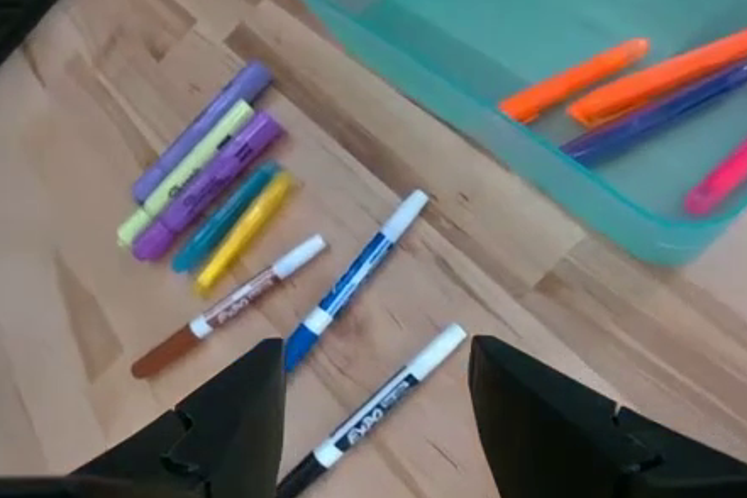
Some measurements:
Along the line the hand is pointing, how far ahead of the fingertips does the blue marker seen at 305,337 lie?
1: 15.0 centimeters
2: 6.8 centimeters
1
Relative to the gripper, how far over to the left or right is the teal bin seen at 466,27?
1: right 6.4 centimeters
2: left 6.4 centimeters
1
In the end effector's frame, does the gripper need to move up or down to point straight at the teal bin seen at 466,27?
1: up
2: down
1
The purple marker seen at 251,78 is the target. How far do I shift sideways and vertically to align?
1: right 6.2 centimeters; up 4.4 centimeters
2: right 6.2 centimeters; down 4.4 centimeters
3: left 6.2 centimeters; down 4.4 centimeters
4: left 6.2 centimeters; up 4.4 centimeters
4
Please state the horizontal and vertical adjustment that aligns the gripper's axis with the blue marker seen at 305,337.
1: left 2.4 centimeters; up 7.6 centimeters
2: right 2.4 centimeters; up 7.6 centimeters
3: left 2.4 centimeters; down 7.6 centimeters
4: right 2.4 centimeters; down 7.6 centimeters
3
